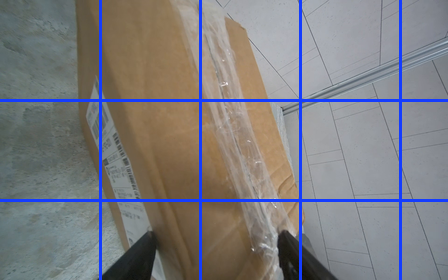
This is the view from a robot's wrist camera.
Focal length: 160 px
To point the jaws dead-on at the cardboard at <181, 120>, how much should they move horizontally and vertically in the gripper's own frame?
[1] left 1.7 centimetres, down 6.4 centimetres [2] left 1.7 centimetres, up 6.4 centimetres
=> [2] left 1.7 centimetres, up 6.4 centimetres
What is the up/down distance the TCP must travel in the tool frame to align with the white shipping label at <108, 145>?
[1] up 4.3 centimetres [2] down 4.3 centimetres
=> [1] up 4.3 centimetres
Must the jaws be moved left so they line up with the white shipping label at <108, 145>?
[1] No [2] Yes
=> [2] Yes
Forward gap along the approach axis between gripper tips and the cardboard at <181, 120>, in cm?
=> 1.8 centimetres
